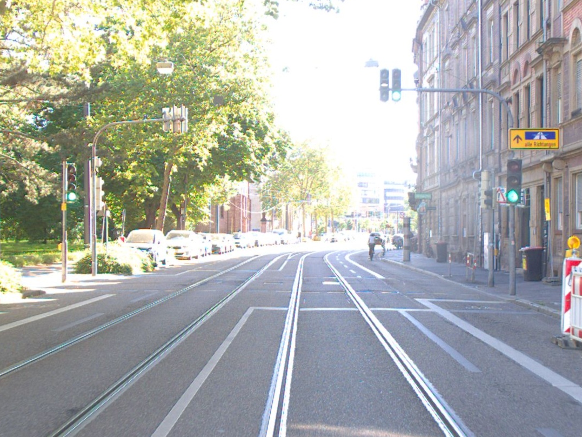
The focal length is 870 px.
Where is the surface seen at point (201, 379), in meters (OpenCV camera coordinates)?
(-0.95, 1.63, 9.30)

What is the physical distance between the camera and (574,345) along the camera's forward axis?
1209 centimetres

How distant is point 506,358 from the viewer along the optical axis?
1075cm

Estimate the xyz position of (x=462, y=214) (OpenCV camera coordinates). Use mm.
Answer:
(8712, -191, 43858)

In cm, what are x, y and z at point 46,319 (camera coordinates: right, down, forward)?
(-435, 172, 1580)

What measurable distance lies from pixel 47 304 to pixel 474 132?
87.7 ft

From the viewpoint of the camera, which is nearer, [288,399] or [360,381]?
[288,399]

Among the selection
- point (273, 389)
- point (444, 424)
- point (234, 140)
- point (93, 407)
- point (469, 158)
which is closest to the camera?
point (444, 424)

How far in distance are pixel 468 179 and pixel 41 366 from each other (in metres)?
33.4

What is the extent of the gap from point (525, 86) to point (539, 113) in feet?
6.79

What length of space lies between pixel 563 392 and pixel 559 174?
19.6 metres

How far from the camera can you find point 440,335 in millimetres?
13042

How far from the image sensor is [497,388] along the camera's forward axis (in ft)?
28.4

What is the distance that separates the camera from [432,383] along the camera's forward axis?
8.80 m

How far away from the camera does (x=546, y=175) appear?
27.9m

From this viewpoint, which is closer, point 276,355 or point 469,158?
point 276,355

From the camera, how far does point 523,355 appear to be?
11.0 m

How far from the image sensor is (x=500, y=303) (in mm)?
19727

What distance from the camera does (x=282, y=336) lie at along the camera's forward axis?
13178 millimetres

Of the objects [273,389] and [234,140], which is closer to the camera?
[273,389]

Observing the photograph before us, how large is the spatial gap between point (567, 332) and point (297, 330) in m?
4.20

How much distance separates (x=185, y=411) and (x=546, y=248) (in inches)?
874

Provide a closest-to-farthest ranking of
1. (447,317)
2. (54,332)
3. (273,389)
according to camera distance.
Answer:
(273,389), (54,332), (447,317)
